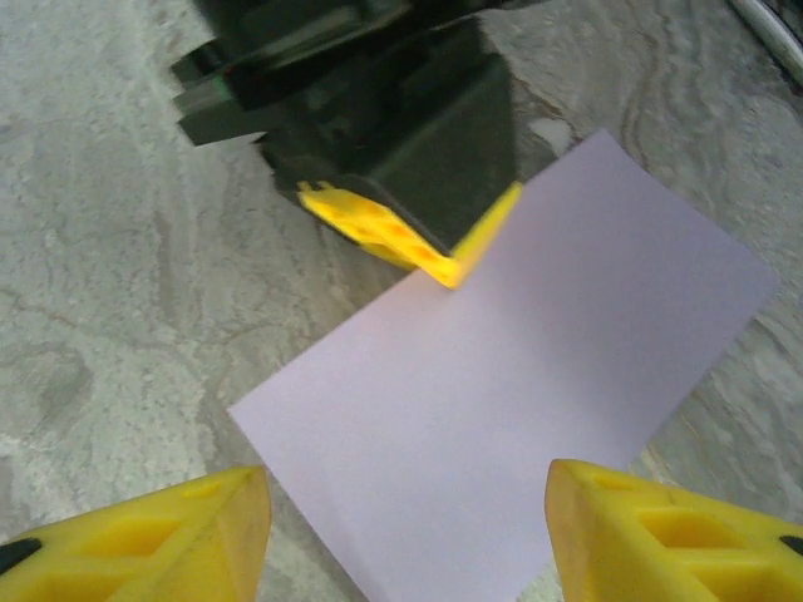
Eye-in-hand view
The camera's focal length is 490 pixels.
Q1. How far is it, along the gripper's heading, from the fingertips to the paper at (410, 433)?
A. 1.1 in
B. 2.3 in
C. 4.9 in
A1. B

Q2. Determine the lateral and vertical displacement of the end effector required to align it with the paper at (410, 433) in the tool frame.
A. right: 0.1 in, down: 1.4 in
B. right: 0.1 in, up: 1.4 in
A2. A

